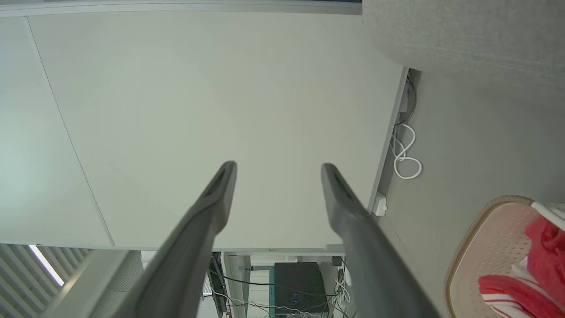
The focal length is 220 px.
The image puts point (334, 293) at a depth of 159 cm.
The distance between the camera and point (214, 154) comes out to 79 cm.
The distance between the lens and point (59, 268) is 285 cm.
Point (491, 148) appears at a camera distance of 47 cm.
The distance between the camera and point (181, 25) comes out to 60 cm.
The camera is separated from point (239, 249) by 103 cm.
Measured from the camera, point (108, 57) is 63 cm away.
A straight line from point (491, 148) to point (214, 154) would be 79 cm long.
